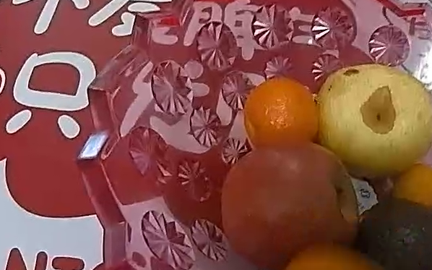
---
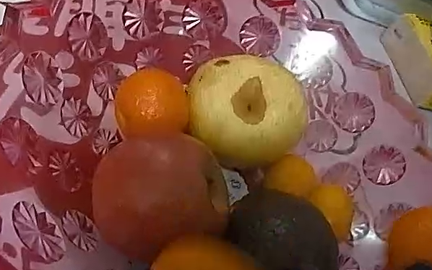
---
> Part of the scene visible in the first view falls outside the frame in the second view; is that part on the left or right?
Left
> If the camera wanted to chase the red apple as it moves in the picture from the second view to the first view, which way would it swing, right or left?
Right
